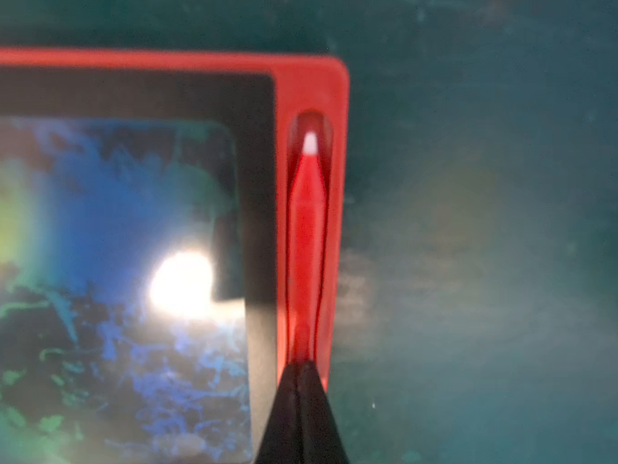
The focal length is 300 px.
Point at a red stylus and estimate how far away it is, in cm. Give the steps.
Location: (306, 225)
Edge pixels: (301, 361), (310, 131)
Size in the image = sqrt((310 - 301)^2 + (361 - 131)^2) = 230 px
Real size ≈ 6.1 cm
Distance = focal length * real size / size in the image = 300 * 6.1 / 230 = 8.0 cm
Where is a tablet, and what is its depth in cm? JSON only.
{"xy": [73, 185], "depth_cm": 7.2}
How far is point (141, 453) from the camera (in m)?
0.109
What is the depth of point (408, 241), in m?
0.082
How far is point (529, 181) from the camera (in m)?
0.077
